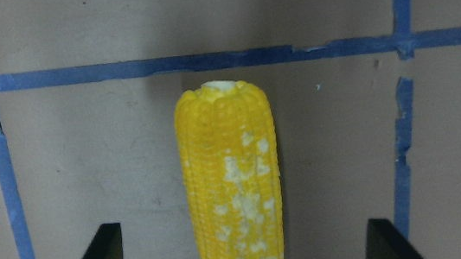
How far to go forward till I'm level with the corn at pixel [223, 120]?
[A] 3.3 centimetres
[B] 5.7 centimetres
[A]
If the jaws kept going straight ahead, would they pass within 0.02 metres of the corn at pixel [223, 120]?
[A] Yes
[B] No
[B]
